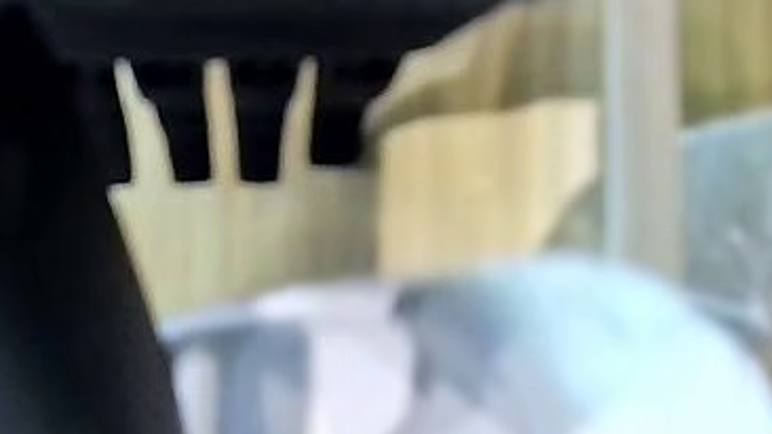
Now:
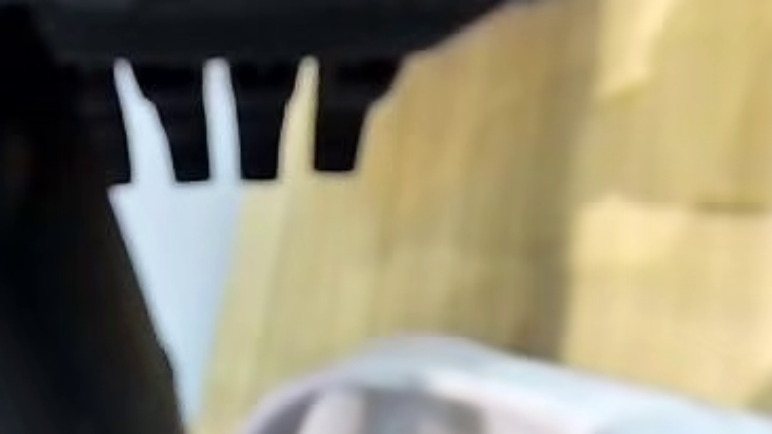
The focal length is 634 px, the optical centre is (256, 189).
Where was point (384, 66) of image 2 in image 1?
on the gripper
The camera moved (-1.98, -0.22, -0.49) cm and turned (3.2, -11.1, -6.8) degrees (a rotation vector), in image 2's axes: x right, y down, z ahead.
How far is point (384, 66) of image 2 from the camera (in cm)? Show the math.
In image 1: it moves with the camera, so can't triangulate
Depth ≈ 9.3 cm
